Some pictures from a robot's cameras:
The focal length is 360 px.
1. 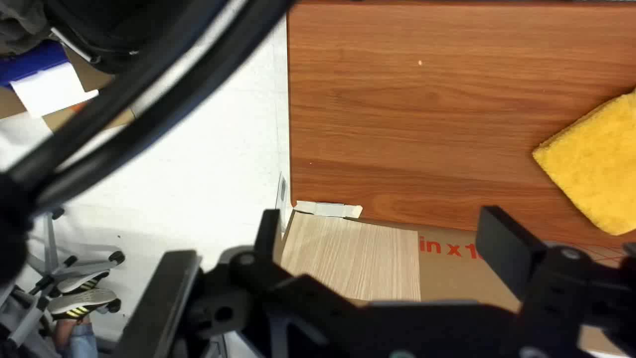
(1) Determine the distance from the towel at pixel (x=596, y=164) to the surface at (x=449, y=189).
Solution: ~200 millimetres
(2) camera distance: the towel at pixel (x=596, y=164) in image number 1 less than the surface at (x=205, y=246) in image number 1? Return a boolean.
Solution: True
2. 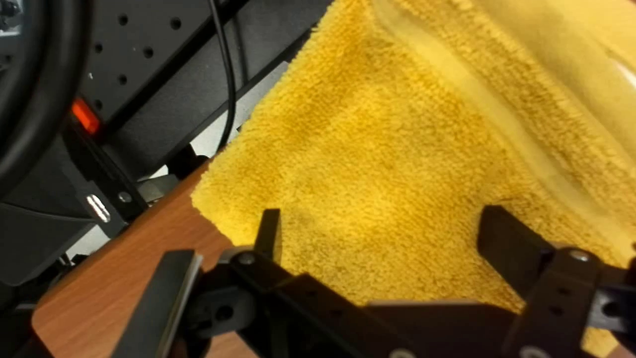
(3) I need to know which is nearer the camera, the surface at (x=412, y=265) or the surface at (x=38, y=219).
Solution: It's the surface at (x=412, y=265).
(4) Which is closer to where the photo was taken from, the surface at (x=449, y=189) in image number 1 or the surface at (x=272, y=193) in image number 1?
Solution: The surface at (x=449, y=189) in image number 1 sits closer.
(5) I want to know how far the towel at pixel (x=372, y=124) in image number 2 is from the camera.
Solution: The camera is 166 millimetres from the towel at pixel (x=372, y=124) in image number 2.
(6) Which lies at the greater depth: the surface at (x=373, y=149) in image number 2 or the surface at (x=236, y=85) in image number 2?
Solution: Farther: the surface at (x=236, y=85) in image number 2
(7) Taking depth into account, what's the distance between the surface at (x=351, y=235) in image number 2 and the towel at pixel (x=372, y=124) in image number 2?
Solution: That's roughly 53 millimetres.
